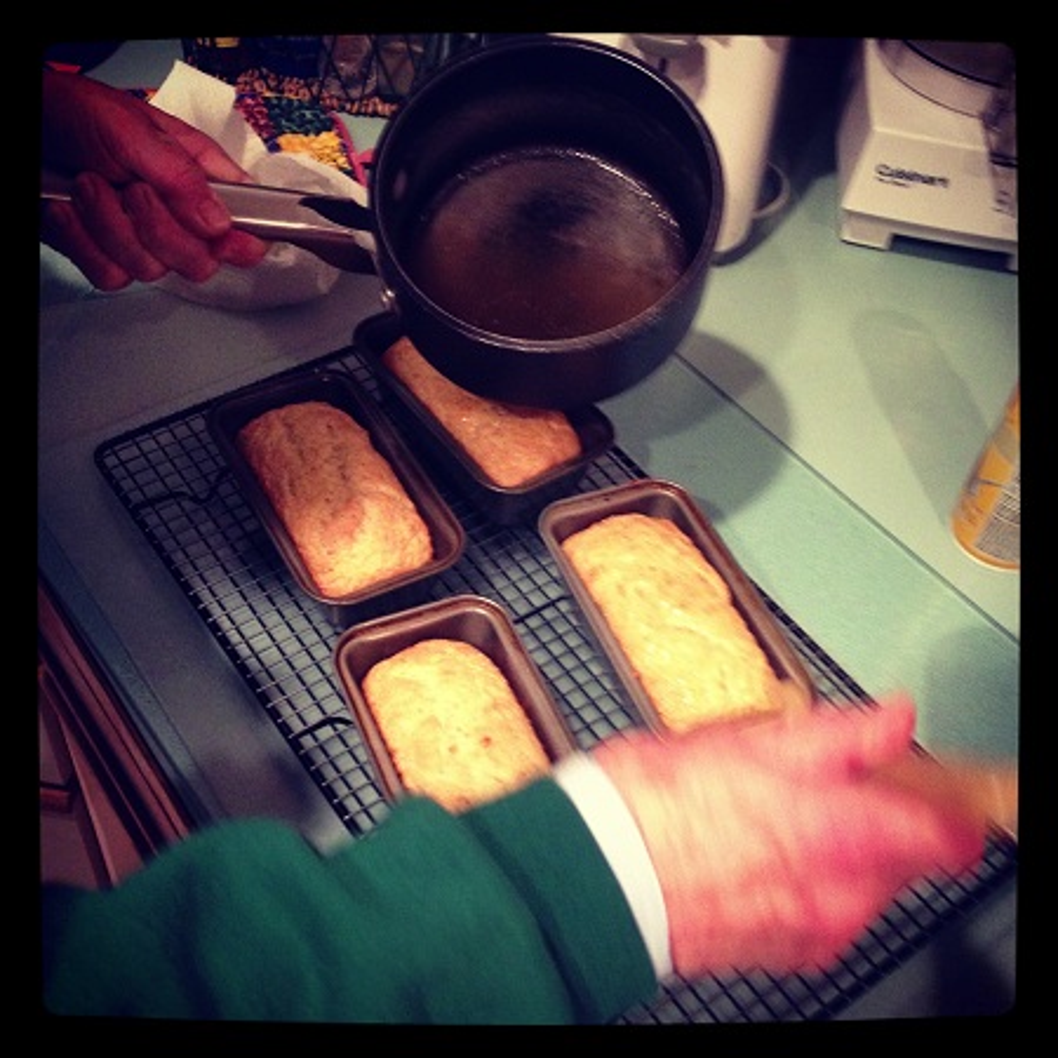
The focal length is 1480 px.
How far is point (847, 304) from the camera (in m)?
0.785
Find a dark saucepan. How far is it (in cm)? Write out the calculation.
Position in the image: (544, 219)
Opposite edges: (544, 41), (544, 403)
Span in the image = 403 - 41 = 362 px
True span ≈ 15.0 cm
Depth = focal length · true span / span in the image = 1480 · 15.0 / 362 = 61.3 cm
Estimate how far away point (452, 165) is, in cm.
62.0
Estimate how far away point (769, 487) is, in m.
0.712
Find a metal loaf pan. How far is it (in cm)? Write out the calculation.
Position in the image: (713, 553)
Opposite edges: (565, 499), (814, 697)
Span in the image = √((814 - 565)² + (697 - 499)²) = 318 px
True span ≈ 14.2 cm
Depth = focal length · true span / span in the image = 1480 · 14.2 / 318 = 66.1 cm
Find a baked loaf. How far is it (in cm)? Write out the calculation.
Position in the image: (673, 621)
Opposite edges: (598, 523), (744, 713)
Span in the image = √((744 - 598)² + (713 - 523)²) = 240 px
True span ≈ 10.2 cm
Depth = focal length · true span / span in the image = 1480 · 10.2 / 240 = 62.9 cm
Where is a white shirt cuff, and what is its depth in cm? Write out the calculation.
Position in the image: (619, 849)
Opposite edges: (574, 753), (671, 972)
Span in the image = √((671 - 574)² + (972 - 753)²) = 240 px
True span ≈ 8.6 cm
Depth = focal length · true span / span in the image = 1480 · 8.6 / 240 = 53.0 cm
